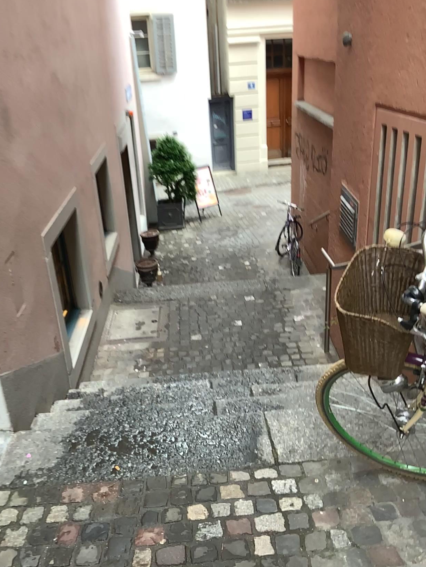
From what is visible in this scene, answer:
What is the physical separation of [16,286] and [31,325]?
301 millimetres

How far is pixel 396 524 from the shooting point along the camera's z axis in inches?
81.4

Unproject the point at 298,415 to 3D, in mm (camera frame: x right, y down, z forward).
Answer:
(438, 683, 2872)

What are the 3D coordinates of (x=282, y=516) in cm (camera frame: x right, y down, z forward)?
(27, 89, 214)

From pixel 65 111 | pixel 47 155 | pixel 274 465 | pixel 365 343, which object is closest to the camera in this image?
pixel 365 343

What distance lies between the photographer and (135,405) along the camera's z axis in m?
3.13

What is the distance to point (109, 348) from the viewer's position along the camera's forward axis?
4.86 m

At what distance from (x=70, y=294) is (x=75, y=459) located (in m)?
2.09

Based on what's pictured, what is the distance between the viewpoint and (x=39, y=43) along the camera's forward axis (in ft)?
12.0

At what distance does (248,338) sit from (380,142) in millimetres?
2266

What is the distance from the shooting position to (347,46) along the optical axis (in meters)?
3.92

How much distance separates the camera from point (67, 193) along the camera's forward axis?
4347 millimetres

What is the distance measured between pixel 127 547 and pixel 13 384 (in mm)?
1105

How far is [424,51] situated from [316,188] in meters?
2.07

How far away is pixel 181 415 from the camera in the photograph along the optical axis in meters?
2.94

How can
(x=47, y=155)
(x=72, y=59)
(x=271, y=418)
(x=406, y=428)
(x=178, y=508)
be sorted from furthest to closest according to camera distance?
(x=72, y=59) > (x=47, y=155) > (x=271, y=418) > (x=178, y=508) > (x=406, y=428)

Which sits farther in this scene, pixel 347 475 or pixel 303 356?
pixel 303 356

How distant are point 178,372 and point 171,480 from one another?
2017mm

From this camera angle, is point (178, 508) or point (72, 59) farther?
point (72, 59)

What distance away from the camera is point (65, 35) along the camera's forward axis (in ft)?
14.7

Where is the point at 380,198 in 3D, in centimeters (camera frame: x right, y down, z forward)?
(103, -52, 339)

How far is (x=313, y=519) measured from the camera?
212cm

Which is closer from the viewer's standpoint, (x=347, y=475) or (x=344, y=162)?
(x=347, y=475)
